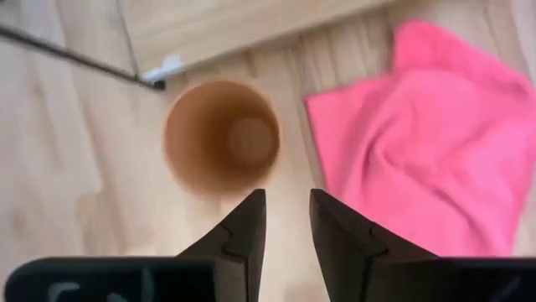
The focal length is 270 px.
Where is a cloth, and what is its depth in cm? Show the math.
Location: (419, 143)
Edge pixels: (340, 87), (528, 191)
Span in pixels = √((528 − 340)² + (191 − 87)²) = 215 px
Real span ≈ 21.6 cm
Depth = focal length × real span / span in pixels = 270 × 21.6 / 215 = 27.1 cm
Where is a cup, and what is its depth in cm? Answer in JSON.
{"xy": [223, 133], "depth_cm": 29.9}
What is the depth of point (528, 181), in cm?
27.2
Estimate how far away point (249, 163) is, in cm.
31.1
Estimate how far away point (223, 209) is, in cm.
31.8
